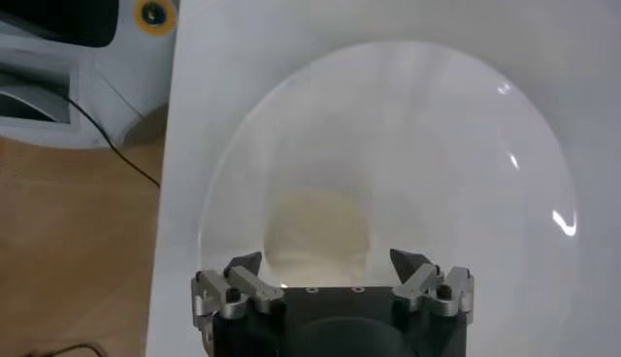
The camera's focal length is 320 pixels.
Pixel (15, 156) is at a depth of 89.2 cm.
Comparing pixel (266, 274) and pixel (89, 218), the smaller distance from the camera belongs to pixel (266, 274).
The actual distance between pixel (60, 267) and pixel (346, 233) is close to 103.0 cm.
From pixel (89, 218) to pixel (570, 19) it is 112.7 cm.
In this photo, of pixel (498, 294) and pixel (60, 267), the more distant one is pixel (60, 267).
